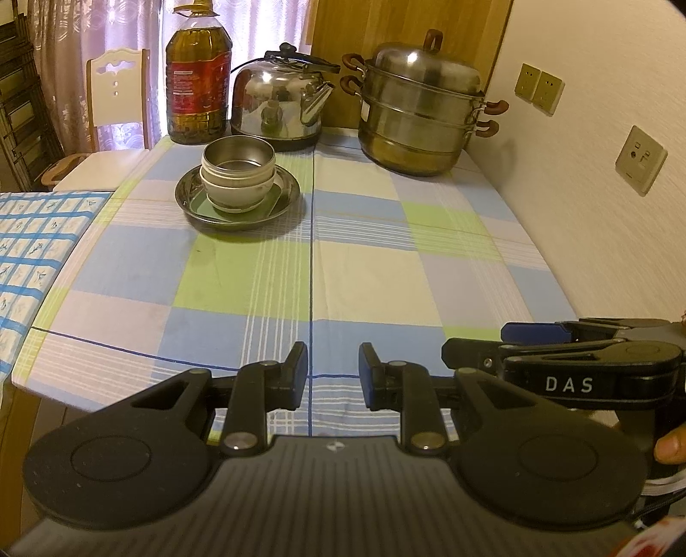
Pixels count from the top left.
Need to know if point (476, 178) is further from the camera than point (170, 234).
Yep.
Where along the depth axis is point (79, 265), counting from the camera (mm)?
Point (79, 265) sits about 368 millimetres away.
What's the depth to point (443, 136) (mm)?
Its depth is about 611 millimetres.
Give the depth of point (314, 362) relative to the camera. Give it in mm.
It's 347 millimetres away.
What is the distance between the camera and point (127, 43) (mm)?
It's about 1108 millimetres away.
